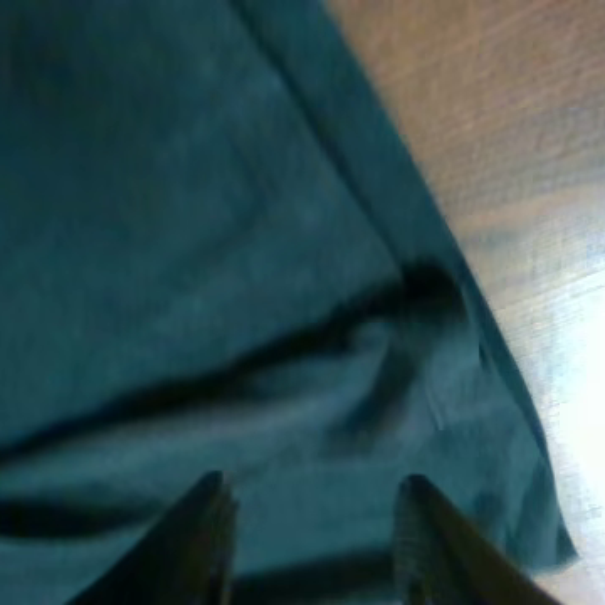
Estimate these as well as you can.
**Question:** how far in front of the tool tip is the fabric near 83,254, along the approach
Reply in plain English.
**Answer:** The forward offset of the fabric near 83,254 from the gripper's fingertips along the gripper's pointing direction is 5.0 inches.

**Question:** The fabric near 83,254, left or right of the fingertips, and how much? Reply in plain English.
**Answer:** Centering the tool tip on the fabric near 83,254 calls for a sideways translation of 3.5 inches left.

